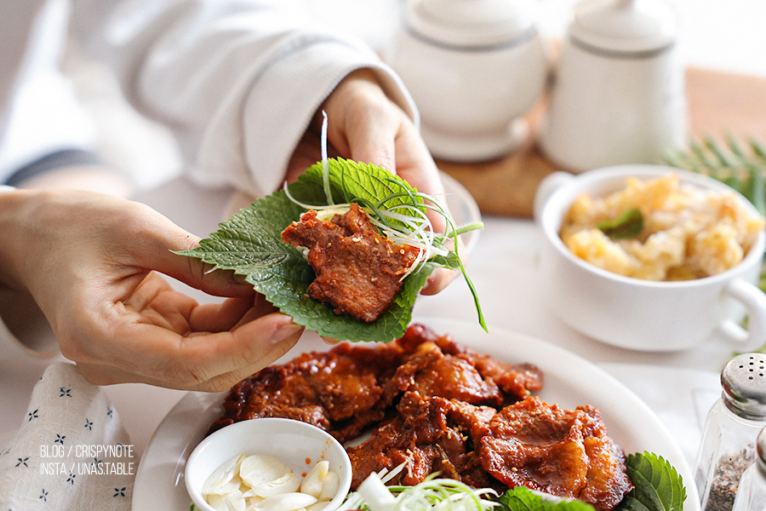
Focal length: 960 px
From the image, the width of the grilled pork slice at (351, 262) is estimated at 5.4 cm.
A straight line from the grilled pork slice at (351, 262) to the peeled garlic clove at (261, 469) would be 10.4 cm long.
The picture puts the grilled pork slice at (351, 262) at a depth of 43.2 cm.
Edge to edge, the peeled garlic clove at (261, 469) spans 1.4 cm.
The distance between the lens and the peeled garlic clove at (261, 469) is 44.3 cm.
